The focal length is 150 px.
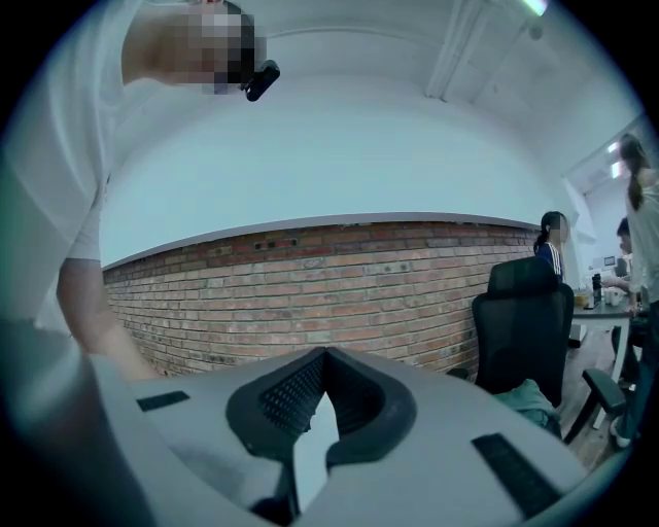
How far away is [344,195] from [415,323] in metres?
0.671

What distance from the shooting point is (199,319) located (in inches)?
26.43

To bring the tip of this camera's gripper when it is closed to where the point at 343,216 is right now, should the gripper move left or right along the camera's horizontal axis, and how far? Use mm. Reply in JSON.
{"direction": "right", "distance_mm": 64}

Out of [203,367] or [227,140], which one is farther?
[227,140]

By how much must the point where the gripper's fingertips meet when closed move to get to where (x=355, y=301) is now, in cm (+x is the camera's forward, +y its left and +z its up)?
(57.7, -12.4, -11.0)

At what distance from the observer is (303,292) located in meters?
0.695

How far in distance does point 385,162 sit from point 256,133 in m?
0.796

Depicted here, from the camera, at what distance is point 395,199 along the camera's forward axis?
0.630 meters

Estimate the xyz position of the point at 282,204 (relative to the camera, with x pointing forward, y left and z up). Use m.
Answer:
(0.636, 0.205, 0.264)

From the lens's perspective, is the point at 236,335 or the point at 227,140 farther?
the point at 227,140

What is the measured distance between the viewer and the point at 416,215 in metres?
0.642

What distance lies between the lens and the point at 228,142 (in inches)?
29.12

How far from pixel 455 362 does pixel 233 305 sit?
46.33 inches

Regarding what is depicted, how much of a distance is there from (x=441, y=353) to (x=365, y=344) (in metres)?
0.406

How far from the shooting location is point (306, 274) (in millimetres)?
710

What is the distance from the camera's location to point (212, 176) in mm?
687

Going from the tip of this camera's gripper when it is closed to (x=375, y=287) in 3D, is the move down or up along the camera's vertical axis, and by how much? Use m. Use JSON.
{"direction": "down", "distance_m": 0.051}

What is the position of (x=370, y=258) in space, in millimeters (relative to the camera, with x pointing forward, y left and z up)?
(718, -190, 29)

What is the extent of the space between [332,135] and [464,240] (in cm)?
95.8

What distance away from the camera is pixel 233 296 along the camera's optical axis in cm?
69.4

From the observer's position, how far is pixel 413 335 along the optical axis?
642 millimetres

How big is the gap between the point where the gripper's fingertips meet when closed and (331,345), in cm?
62.0

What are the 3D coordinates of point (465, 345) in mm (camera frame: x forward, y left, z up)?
(610, -719, -425)

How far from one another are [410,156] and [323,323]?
0.957 metres
